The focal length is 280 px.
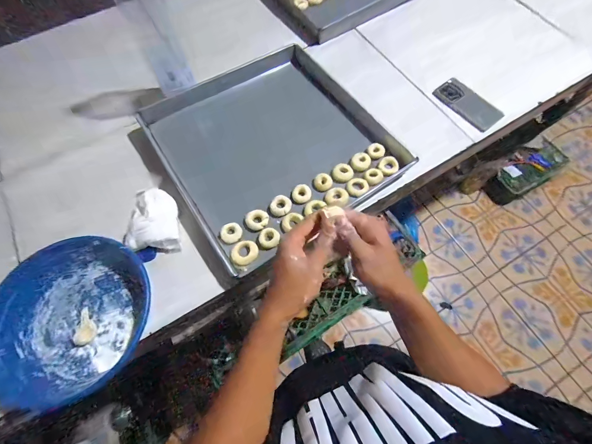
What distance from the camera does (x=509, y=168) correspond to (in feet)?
5.426

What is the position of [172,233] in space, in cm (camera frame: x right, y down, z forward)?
(-25.1, 2.3, 57.6)

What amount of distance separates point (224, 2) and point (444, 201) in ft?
4.720

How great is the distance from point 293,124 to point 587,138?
2.207 metres

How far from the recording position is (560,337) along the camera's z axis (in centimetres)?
141.4

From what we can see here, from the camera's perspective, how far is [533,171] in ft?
5.529

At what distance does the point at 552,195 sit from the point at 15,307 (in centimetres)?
238.4

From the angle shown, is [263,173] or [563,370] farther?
[563,370]

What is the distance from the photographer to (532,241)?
1.597 metres

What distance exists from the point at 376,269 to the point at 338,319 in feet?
0.282

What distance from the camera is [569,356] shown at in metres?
1.385

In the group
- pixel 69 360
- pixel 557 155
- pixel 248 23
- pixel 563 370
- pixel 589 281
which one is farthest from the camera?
pixel 557 155

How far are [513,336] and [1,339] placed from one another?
185.1 centimetres

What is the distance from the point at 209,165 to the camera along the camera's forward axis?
790 mm

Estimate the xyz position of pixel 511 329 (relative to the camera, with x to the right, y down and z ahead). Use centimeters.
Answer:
(106.8, 53.6, 141.3)

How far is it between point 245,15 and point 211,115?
0.287 m

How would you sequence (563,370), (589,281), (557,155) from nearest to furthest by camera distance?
(563,370) → (589,281) → (557,155)

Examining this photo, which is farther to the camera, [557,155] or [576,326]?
[557,155]

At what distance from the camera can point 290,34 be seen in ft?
2.708

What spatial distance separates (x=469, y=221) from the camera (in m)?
1.620

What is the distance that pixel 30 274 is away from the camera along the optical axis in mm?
517

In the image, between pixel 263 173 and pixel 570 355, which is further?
pixel 570 355

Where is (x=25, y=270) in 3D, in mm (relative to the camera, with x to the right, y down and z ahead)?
(-487, 88, 513)
